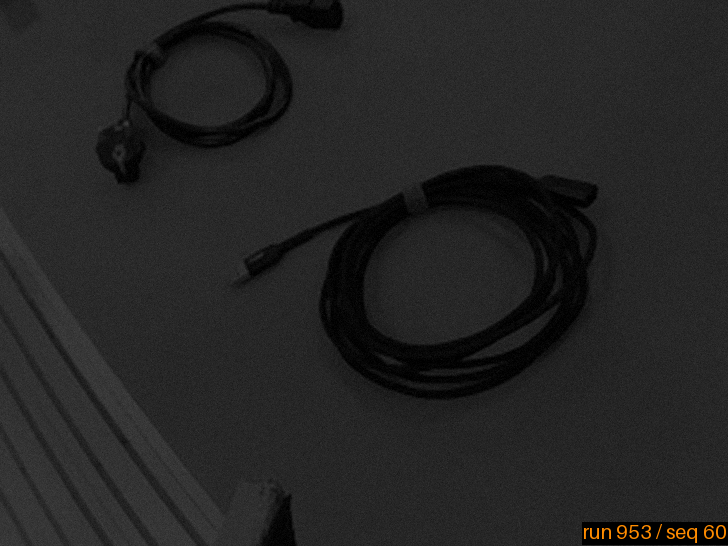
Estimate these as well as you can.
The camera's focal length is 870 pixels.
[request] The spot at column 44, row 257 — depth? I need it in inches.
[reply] 24 in
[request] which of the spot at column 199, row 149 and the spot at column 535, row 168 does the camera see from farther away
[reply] the spot at column 199, row 149
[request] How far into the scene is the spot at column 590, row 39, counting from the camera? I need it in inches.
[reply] 22 in
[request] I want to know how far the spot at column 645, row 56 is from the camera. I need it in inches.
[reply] 21 in
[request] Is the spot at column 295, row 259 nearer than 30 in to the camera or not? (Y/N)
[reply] Y
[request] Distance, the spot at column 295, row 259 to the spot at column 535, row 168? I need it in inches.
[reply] 6 in
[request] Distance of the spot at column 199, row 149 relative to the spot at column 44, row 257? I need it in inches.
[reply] 5 in
